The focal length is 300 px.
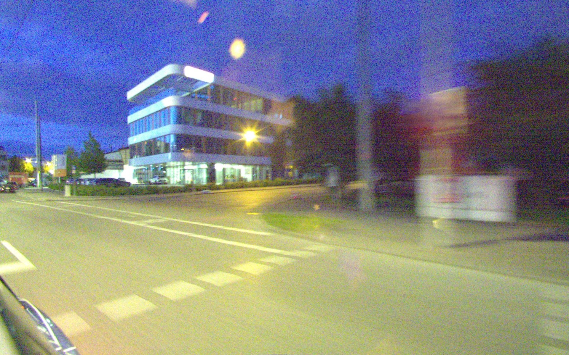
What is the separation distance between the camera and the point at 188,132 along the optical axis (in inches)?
1520

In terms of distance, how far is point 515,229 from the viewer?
8448 mm

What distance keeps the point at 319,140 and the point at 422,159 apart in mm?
5463

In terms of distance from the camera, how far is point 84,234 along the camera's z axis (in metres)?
10.8

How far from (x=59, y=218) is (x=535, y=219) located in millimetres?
22046

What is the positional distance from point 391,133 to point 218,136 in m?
31.2

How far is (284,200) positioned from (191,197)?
10.4 m

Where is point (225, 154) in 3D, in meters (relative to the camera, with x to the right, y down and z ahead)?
(-9.26, -3.70, 50.67)

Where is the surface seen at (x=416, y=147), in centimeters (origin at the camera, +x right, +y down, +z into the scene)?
(690, -141, 1494)

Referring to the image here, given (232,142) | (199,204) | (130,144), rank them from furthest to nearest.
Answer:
(130,144) → (232,142) → (199,204)

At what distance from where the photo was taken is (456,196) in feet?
32.2

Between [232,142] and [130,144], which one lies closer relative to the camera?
[232,142]

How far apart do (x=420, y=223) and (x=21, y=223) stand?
59.8 feet

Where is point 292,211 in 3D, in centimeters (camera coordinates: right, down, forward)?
(67, 186, 1602)

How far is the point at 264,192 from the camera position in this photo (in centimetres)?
3511

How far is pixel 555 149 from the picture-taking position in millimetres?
9686

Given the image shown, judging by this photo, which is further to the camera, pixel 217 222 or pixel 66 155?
pixel 66 155

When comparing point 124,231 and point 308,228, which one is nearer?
point 308,228

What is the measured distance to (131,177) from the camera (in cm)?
6765

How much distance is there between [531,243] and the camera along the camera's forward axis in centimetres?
702

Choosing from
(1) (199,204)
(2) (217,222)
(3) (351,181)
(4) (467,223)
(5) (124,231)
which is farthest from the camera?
(1) (199,204)

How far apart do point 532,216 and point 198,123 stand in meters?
38.4

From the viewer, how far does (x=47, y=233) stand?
11115 mm
